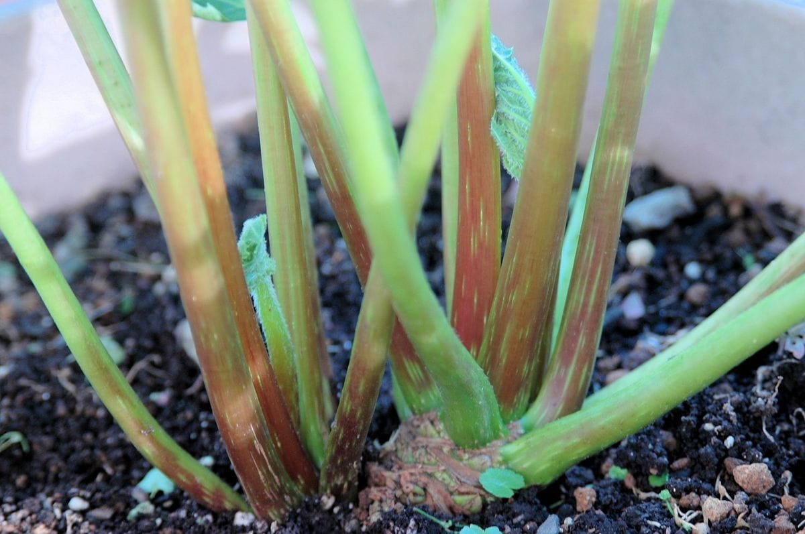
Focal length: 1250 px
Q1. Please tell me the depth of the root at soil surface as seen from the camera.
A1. 25.8 cm

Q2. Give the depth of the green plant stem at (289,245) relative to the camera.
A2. 24.7 cm

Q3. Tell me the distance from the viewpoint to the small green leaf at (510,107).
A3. 24.3 cm

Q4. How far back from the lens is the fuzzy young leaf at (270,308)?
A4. 24.3 cm

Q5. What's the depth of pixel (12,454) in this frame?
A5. 30.0 cm

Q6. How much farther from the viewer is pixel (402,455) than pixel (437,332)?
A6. 5.4 cm

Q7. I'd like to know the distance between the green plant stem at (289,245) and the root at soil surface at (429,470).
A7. 5.5 cm

